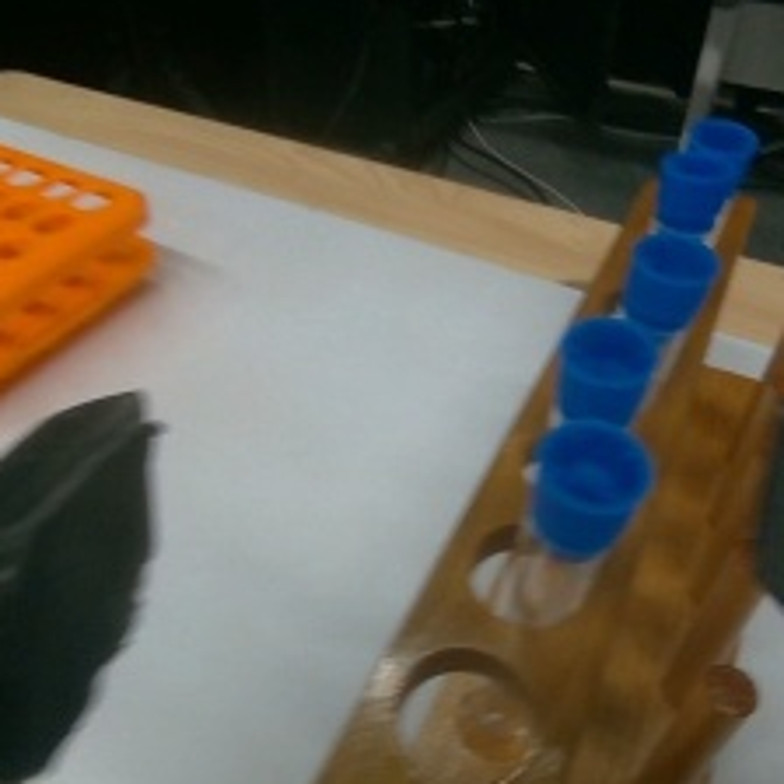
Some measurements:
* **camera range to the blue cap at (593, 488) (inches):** 4.6
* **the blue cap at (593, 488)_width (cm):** 1.6
